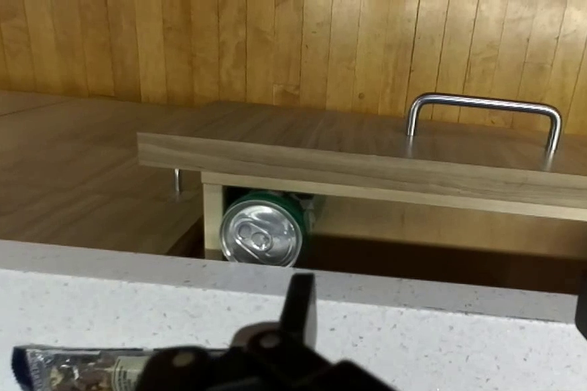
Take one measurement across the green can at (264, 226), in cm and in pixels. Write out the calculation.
Physical span ≈ 5.7 cm
Endpoints: (221, 222), (310, 232)
Apparent span = √((310 − 221)² + (232 − 222)²) = 90 px
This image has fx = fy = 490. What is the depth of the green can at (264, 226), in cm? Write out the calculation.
Depth = focal length × physical span ÷ apparent span = 490 × 5.7 ÷ 90 = 31.0 cm
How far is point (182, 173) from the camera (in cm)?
54.1
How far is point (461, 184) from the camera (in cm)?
29.1
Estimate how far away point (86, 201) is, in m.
0.442
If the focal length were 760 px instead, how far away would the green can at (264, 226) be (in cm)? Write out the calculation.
Depth = focal length × physical span ÷ apparent span = 760 × 5.7 ÷ 90 = 48.1 cm
